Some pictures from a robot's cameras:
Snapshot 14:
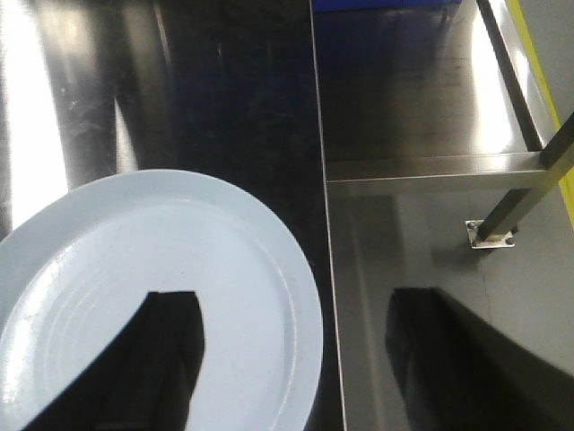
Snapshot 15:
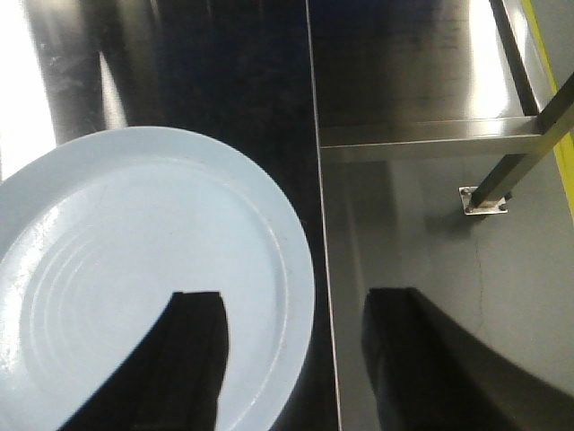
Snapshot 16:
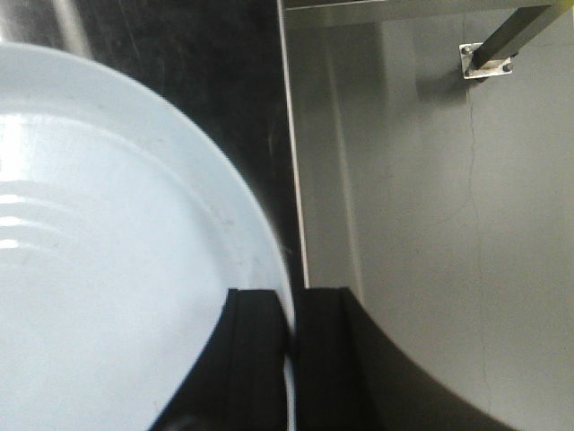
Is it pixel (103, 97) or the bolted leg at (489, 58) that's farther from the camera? the bolted leg at (489, 58)
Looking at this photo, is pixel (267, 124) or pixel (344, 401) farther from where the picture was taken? pixel (267, 124)
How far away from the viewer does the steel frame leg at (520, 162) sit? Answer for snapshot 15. approx. 31.9 inches
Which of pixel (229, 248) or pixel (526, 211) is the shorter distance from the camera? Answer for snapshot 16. pixel (229, 248)
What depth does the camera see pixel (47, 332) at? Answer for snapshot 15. approx. 8.9 inches
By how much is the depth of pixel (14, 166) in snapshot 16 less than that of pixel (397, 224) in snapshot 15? 36.7 inches
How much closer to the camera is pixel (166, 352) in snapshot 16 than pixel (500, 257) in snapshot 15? 34.8 inches
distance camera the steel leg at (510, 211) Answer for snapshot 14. approx. 34.8 inches
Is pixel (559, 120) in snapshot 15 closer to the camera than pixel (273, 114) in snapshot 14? no
